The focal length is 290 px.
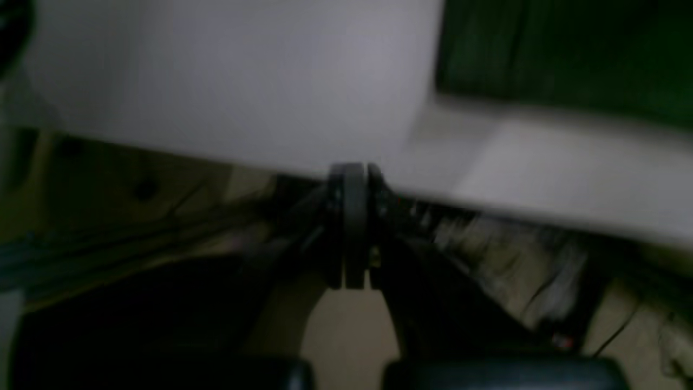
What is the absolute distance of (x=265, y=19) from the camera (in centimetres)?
20.2

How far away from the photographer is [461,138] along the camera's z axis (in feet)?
0.59

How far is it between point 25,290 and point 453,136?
0.46 m

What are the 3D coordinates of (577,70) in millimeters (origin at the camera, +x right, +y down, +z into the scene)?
(120, -68, 155)

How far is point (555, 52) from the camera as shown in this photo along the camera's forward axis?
156 millimetres

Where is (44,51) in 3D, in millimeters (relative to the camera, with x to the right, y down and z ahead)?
(-277, -132, 258)

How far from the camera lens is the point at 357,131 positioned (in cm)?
19.3

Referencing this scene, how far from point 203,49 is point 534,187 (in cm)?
24.7

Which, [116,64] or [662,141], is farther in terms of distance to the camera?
[116,64]

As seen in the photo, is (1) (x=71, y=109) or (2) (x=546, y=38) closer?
(2) (x=546, y=38)

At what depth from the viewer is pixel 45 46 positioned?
0.26 metres

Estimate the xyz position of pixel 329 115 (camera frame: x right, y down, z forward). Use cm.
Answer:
(-1.5, -5.5, 19.7)

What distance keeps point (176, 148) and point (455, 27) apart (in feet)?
0.70

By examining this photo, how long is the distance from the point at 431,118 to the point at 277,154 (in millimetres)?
108

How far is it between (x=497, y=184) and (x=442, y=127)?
4.9 cm

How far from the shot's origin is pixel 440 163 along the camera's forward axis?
18.3 cm

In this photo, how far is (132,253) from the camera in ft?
1.45

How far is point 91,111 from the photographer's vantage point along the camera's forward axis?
9.75 inches

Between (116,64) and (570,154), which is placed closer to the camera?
(570,154)

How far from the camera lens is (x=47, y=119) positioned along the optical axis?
25.8 centimetres

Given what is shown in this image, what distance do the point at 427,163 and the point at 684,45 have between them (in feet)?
0.45
